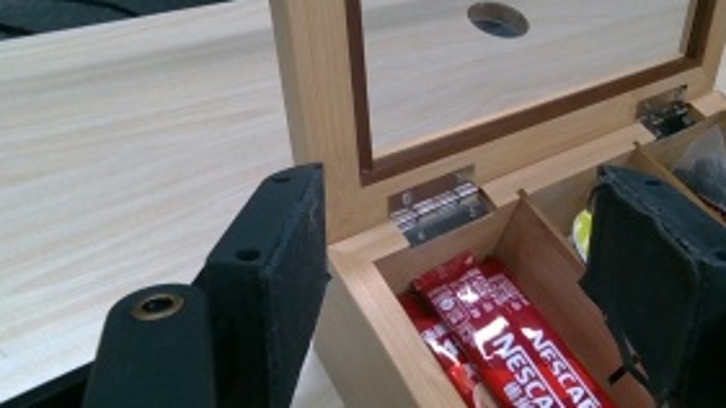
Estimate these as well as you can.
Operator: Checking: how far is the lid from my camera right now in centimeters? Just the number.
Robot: 24.2
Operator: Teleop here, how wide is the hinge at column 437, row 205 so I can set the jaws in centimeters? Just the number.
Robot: 2.0
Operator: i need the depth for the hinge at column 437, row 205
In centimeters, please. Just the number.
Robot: 20.6
